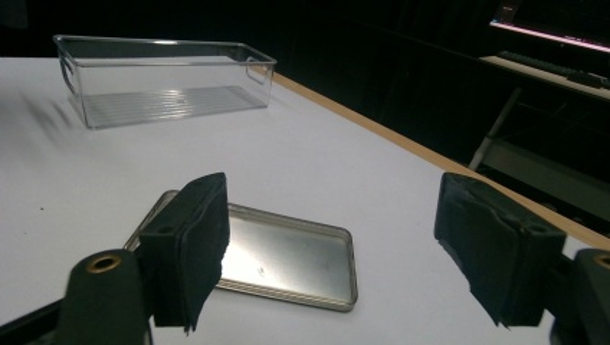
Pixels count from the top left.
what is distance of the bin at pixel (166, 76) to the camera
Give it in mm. about 368 mm
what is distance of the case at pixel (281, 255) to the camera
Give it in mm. about 251 mm
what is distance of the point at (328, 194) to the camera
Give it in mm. about 333 mm
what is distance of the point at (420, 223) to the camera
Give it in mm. about 322 mm
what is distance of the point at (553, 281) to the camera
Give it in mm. about 66 mm
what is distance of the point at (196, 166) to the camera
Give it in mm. about 328 mm
